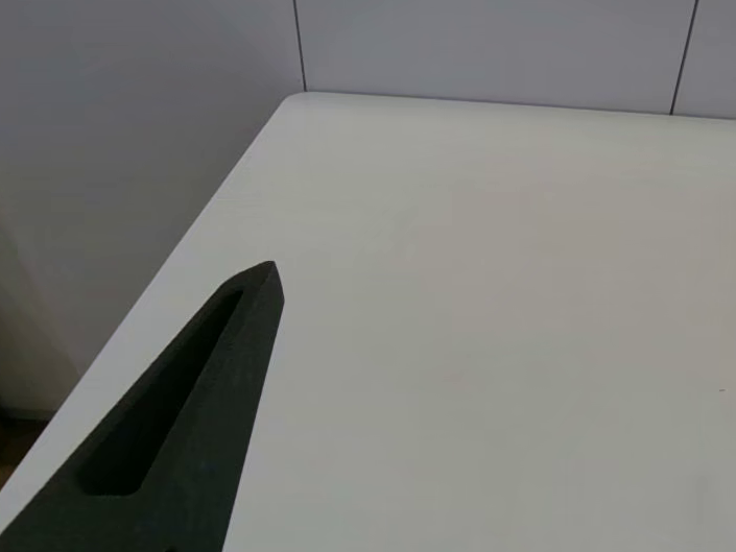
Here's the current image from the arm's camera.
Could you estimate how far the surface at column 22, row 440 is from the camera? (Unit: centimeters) 117.1 cm
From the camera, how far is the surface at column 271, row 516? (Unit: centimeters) 33.3 cm
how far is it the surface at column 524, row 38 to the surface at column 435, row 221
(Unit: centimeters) 24.9 cm
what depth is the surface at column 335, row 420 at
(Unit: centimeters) 37.7 cm
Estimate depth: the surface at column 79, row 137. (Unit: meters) 0.801 m
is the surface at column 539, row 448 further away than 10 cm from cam Yes
